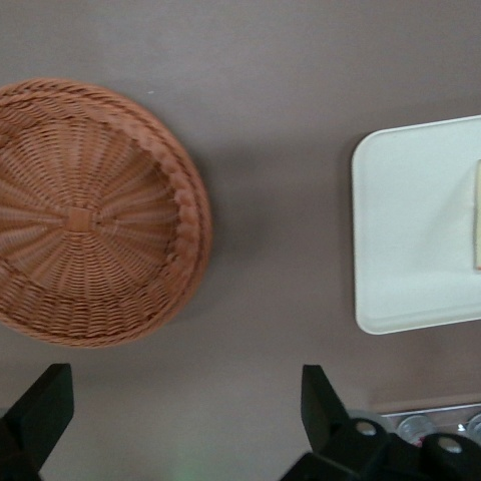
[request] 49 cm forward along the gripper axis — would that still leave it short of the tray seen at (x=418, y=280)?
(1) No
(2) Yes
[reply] (1)
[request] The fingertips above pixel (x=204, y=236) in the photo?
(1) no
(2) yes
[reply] (1)
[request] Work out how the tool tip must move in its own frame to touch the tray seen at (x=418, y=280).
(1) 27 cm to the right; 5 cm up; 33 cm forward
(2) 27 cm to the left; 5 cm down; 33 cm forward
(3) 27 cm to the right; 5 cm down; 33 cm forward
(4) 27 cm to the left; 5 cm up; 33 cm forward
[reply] (3)
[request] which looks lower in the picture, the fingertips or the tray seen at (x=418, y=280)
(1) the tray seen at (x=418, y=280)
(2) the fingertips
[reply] (2)
